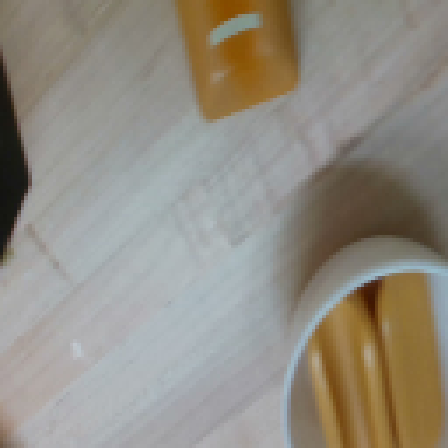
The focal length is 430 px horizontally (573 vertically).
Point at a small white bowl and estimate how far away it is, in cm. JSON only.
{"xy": [376, 341], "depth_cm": 20.8}
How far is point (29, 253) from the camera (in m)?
0.243
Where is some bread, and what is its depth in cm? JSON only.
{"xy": [239, 54], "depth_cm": 18.3}
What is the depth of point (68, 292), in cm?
24.8
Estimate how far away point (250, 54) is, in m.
0.183
